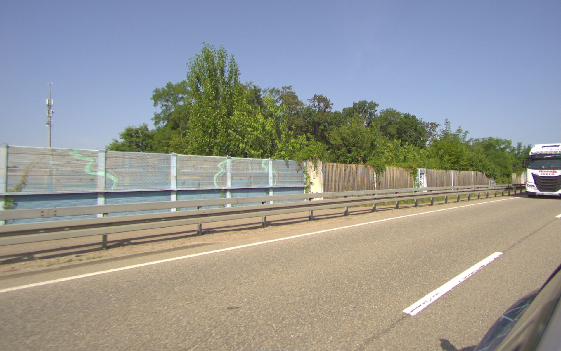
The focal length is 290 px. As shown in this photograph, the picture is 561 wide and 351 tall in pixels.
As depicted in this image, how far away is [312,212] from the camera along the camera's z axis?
11.3 meters

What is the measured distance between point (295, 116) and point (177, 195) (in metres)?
35.0

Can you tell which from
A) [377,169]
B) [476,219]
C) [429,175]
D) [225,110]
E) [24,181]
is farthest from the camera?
[429,175]

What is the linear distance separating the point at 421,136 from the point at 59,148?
65860mm

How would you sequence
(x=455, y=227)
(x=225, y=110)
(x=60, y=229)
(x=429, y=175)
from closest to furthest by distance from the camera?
(x=60, y=229), (x=455, y=227), (x=225, y=110), (x=429, y=175)

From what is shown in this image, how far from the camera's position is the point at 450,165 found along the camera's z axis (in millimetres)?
23825

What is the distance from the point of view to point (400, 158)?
79.0ft

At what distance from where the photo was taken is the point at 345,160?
18.7 metres

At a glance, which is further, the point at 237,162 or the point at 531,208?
the point at 531,208

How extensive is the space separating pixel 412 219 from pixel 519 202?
11.2m

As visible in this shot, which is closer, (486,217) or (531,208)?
(486,217)

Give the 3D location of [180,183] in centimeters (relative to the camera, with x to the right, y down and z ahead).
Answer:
(-312, 36, 942)

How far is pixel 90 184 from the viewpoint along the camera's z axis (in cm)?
780

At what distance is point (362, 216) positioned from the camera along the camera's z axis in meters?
10.6

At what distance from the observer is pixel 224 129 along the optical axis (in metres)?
13.4

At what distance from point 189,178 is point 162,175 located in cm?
86

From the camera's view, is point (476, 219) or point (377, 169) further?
point (377, 169)

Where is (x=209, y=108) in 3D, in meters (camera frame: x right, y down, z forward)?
(-3.03, -2.77, 13.04)

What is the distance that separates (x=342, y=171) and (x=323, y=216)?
5122mm

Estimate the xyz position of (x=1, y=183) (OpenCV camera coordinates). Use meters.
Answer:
(-6.34, 0.25, 6.69)

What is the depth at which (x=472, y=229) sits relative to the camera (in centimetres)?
795

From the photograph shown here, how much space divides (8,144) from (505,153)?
44953mm

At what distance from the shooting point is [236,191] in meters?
10.8
